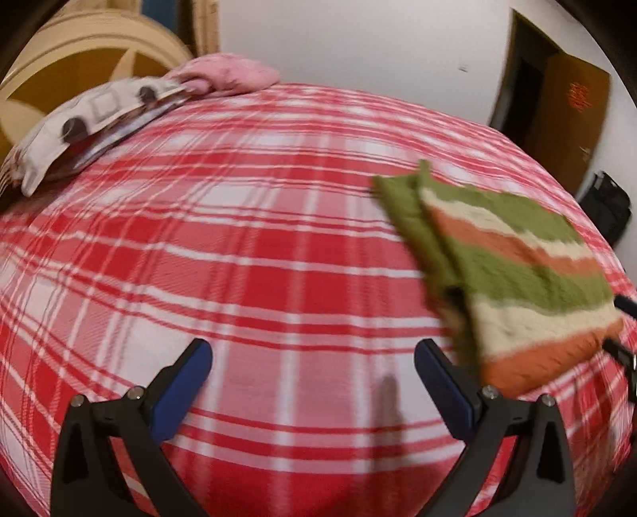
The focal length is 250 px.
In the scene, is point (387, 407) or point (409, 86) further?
point (409, 86)

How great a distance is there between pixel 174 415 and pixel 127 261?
0.445 ft

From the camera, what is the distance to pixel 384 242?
0.186m

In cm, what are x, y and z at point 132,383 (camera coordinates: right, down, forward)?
(-9.7, 6.1, 9.6)

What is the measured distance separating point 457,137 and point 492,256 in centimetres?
59.6

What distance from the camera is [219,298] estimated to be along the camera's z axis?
141 mm

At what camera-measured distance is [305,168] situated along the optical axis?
0.265 m

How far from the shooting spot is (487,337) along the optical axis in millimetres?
107

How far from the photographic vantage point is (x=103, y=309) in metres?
0.121

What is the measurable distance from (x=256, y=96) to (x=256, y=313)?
0.725m

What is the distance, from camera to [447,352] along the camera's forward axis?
0.125m

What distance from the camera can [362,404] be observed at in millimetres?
106

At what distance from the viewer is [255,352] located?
121mm

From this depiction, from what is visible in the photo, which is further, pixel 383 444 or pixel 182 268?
pixel 182 268

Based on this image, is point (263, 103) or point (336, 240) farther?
point (263, 103)

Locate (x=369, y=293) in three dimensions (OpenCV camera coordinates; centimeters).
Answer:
(3.7, 1.4, 15.2)

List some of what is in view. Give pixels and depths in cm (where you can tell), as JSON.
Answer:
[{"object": "brown door", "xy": [573, 111]}, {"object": "red plaid bed", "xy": [254, 247], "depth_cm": 17.2}, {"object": "folded knit sweater", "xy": [513, 271], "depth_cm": 14.9}, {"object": "pink cloth", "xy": [226, 75], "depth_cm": 59.8}, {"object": "dark bag", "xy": [605, 207]}, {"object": "patterned pillow", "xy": [87, 123]}]

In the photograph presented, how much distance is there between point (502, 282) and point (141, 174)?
1.335 feet
